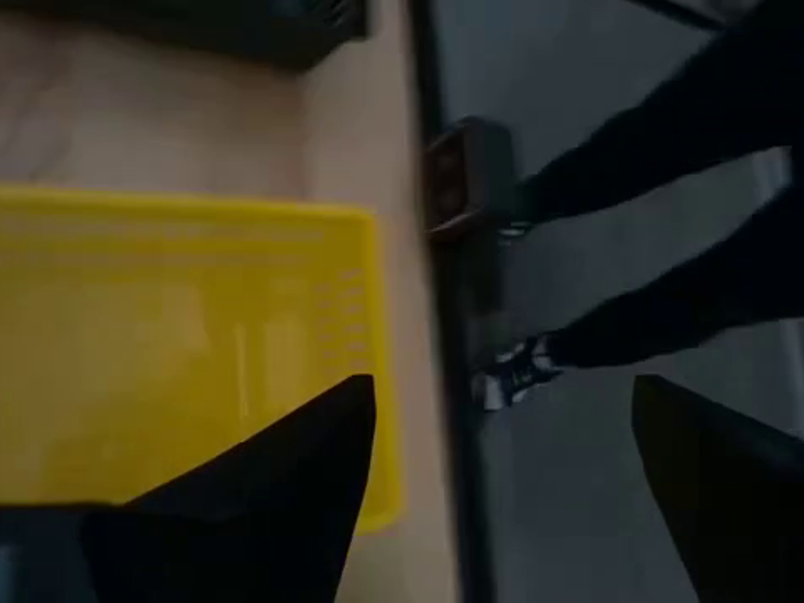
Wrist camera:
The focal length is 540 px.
Give the lateral move that would center the gripper on the yellow basket at <143, 319>. Measure in millimetres. Roughly is fine.
135 mm left.

Estimate depth: the yellow basket at <143, 319>. Measure in millimetres. Roughly is fine.
211 mm.

